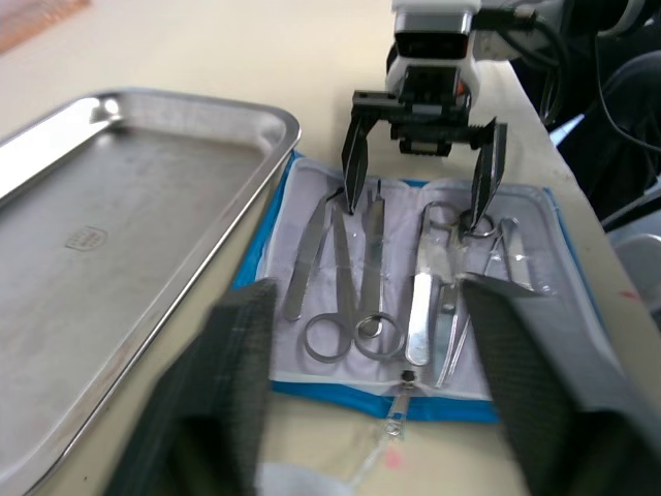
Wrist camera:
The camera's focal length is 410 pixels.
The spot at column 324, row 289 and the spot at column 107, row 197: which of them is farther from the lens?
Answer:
The spot at column 107, row 197.
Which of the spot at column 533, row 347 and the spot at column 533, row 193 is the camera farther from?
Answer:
The spot at column 533, row 193.
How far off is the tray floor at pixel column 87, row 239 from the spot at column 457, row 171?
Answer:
24.9 cm.
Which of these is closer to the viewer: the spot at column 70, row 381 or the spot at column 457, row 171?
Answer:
The spot at column 70, row 381.
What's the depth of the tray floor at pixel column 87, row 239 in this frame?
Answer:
25.4 cm.
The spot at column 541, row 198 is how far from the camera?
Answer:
26.1 cm.
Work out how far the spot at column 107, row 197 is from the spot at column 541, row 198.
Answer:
29.1 cm.
